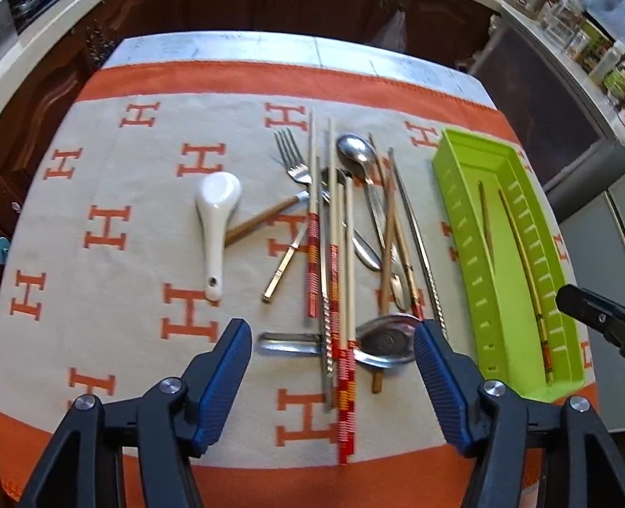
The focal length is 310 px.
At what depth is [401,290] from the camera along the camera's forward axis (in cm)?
26.2

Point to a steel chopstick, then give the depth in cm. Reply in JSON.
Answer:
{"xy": [416, 232], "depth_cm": 28.7}

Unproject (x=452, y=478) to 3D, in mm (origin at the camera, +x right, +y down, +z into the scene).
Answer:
(117, 195, 197)

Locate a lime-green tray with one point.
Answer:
(503,303)

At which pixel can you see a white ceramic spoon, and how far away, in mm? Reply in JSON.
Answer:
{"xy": [216, 217], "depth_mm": 245}

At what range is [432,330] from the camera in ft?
0.341

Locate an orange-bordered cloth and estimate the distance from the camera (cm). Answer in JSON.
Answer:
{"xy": [127, 226], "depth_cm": 24.3}

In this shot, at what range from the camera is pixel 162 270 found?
0.234 m

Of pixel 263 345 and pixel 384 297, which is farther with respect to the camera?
pixel 384 297

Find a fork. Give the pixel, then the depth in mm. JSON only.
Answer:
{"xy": [292, 156], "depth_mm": 301}

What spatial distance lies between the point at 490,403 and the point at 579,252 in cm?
76.9

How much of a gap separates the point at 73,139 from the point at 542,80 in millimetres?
1029

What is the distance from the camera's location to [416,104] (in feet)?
1.256

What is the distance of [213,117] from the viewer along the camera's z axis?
30.9cm

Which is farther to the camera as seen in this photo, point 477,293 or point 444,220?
point 444,220

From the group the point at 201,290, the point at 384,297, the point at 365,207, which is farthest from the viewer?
the point at 365,207

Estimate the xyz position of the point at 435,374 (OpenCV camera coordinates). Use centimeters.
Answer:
(3.9, 3.9, 9.0)

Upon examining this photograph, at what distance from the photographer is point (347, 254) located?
0.866ft

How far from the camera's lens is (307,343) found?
0.230 meters

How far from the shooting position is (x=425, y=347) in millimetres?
102

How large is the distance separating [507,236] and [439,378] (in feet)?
0.980

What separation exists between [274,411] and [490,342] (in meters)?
0.186

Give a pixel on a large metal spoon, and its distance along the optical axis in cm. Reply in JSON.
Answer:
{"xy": [385, 347], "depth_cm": 22.7}
